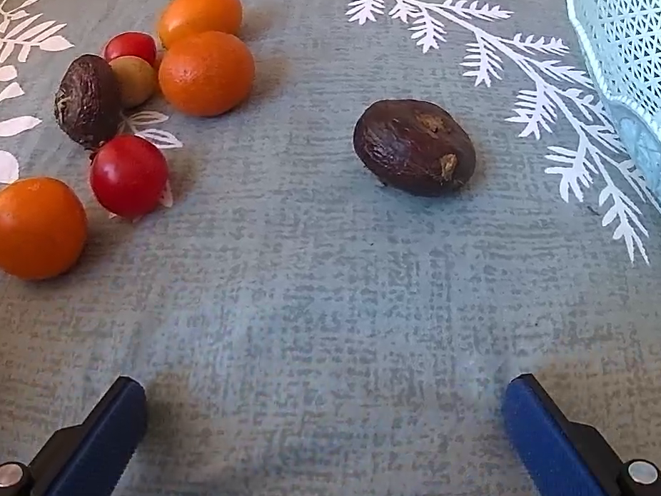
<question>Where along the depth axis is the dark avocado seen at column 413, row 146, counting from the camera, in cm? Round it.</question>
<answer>12 centimeters or so.</answer>
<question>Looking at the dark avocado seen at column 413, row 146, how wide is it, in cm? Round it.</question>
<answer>Somewhere near 4 centimeters.</answer>
